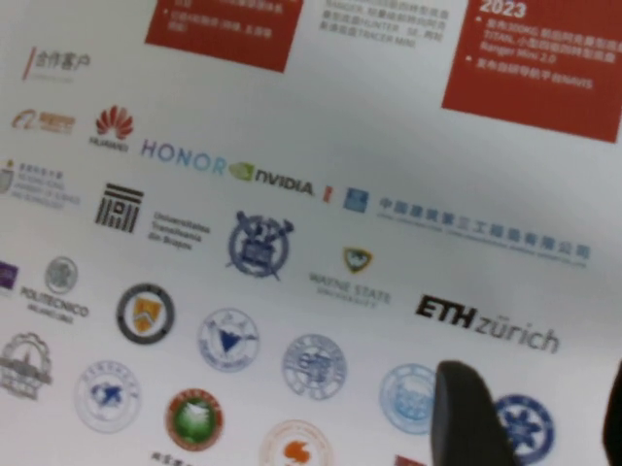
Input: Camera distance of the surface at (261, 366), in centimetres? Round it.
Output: around 14 centimetres
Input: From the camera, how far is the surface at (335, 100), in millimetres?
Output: around 153 millimetres
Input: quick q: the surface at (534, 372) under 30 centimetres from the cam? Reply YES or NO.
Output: YES
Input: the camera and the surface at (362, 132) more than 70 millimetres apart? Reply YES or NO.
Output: YES
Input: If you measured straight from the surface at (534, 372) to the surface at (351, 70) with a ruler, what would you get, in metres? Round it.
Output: around 0.09 metres
